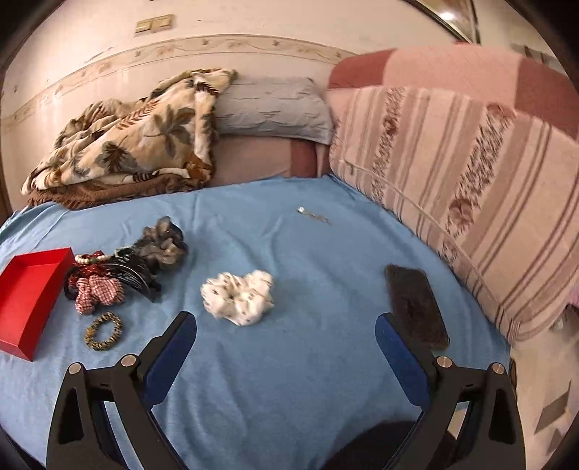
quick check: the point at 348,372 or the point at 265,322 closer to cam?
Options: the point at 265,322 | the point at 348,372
the point at 348,372

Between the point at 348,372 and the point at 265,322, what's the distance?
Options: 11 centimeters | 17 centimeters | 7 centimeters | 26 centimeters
11 centimeters

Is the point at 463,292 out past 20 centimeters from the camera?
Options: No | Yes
Yes

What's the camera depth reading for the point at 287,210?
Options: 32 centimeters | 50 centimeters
50 centimeters

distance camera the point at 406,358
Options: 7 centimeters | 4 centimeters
7 centimeters

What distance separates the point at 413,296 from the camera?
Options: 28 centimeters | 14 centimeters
28 centimeters

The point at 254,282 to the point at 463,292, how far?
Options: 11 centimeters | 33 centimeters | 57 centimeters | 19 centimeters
33 centimeters

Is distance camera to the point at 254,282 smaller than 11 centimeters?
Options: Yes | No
No

